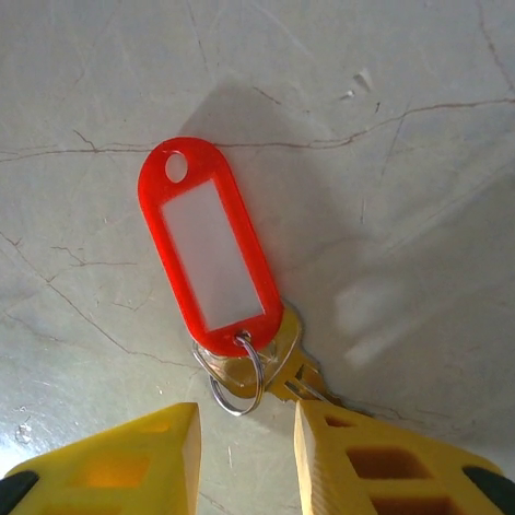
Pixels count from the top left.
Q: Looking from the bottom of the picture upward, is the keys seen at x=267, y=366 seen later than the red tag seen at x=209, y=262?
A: No.
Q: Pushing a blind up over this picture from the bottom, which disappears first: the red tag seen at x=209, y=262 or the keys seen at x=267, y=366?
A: The keys.
